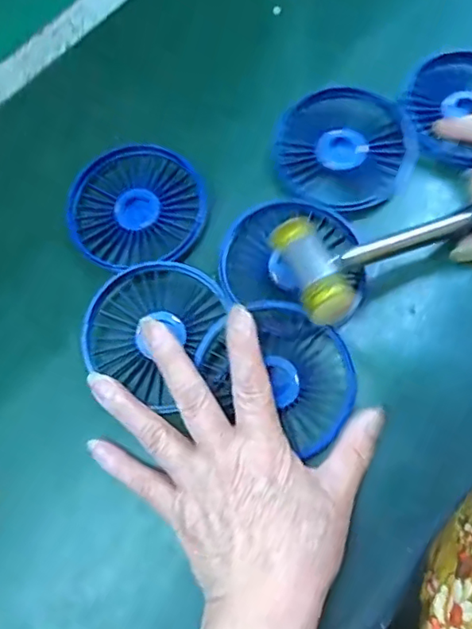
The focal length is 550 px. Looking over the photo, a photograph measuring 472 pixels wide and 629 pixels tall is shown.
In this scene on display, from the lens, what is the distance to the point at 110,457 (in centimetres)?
30.5

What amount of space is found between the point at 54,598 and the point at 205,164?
0.274 m

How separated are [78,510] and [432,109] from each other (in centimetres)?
33.5

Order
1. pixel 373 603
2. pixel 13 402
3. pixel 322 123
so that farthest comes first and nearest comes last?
pixel 322 123, pixel 13 402, pixel 373 603

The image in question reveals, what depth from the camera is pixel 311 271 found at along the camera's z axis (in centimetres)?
30.0

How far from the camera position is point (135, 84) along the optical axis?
40.4cm

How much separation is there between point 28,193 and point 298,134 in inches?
7.37

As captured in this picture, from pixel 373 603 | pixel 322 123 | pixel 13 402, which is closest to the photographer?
pixel 373 603

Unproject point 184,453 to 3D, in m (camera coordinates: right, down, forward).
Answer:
(-0.027, 0.073, 0.288)

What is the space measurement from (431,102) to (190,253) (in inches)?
7.54

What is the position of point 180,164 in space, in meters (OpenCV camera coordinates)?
(-0.036, -0.098, 0.360)

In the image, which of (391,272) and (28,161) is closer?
(391,272)

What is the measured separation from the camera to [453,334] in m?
0.331

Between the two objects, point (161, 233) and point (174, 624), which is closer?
point (174, 624)

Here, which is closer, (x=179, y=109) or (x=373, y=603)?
(x=373, y=603)

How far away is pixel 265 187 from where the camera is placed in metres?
0.355

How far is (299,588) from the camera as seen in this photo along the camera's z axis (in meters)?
0.249

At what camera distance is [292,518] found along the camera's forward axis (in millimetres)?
264

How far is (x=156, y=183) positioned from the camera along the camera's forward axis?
358 millimetres

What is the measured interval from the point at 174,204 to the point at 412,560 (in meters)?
0.252

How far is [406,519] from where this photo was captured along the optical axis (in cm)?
30.9

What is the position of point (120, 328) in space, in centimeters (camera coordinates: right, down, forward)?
(-7.0, 0.8, 33.3)
